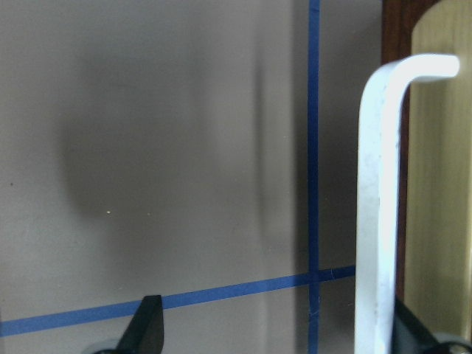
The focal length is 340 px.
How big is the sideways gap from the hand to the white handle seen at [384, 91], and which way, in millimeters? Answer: 38 mm right
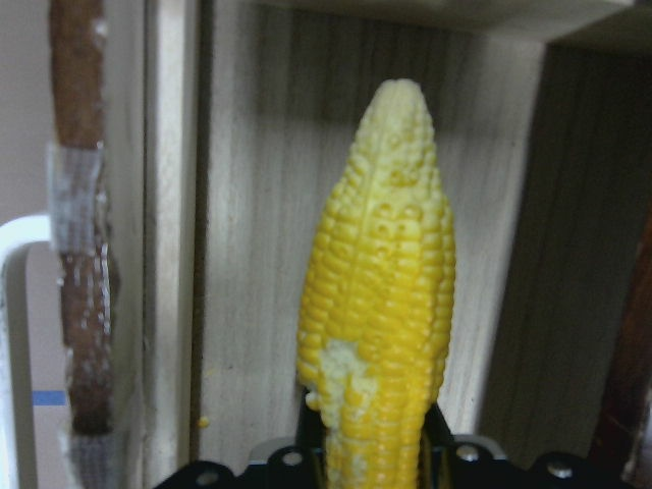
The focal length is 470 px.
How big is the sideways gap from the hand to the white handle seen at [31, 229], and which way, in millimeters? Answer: 93 mm left
